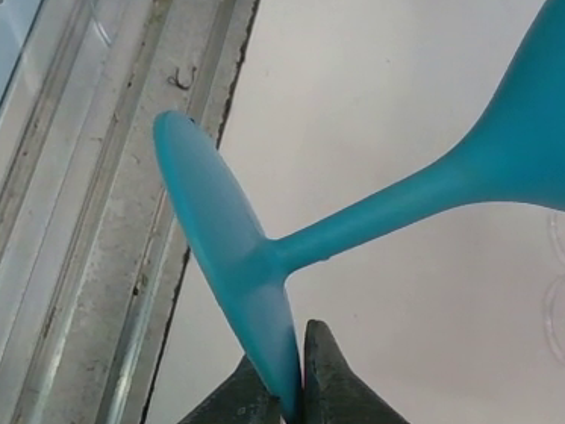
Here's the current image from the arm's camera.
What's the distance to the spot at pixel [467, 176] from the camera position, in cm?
11.5 centimeters.
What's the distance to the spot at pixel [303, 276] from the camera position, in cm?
29.9 centimeters.
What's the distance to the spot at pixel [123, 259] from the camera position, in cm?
24.7 centimeters.
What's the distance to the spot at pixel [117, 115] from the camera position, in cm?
25.9 centimeters.
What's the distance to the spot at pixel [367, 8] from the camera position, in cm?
36.5 centimeters.
